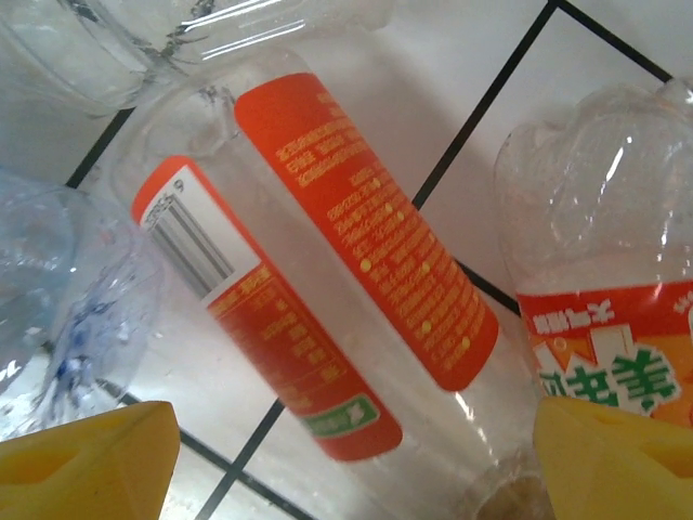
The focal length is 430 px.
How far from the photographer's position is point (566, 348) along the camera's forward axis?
4.25 inches

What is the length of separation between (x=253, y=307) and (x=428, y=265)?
0.125 ft

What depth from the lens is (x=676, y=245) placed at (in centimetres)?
9.6

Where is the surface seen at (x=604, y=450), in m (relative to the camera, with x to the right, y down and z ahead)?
(0.042, 0.030, 0.068)

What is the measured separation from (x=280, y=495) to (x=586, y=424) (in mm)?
106

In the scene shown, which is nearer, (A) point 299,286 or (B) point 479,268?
(A) point 299,286

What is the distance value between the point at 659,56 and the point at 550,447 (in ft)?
0.49

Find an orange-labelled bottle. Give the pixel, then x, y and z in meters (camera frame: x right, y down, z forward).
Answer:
(325, 303), at (-0.004, 0.008, 0.085)

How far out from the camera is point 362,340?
86 mm

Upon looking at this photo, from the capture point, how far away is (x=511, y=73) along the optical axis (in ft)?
0.49

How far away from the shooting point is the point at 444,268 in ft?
0.32

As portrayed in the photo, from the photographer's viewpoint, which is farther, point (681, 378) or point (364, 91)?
point (364, 91)

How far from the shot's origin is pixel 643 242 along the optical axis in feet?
0.32

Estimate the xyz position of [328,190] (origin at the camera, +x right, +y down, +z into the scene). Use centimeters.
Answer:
(-0.4, -1.5, 8.6)

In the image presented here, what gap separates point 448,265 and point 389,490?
0.09m

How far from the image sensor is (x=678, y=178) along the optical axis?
0.10 metres

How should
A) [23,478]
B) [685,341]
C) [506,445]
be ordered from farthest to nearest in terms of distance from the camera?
[506,445], [685,341], [23,478]

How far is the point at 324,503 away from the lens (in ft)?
0.47
